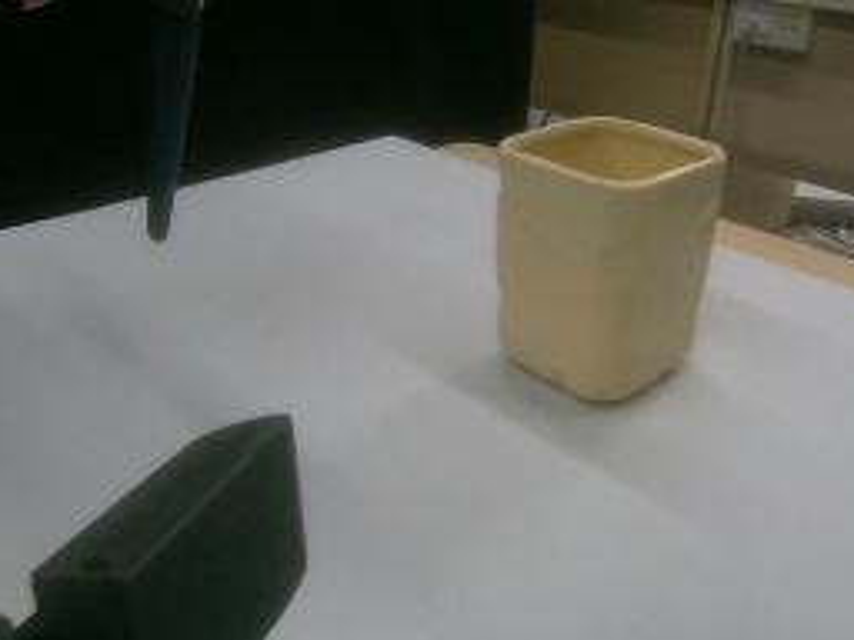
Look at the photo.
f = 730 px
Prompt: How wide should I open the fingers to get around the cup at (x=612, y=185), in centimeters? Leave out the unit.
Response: 9.7

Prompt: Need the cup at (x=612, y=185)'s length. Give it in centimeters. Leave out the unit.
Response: 13.8

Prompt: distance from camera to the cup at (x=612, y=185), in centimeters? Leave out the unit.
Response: 28.3

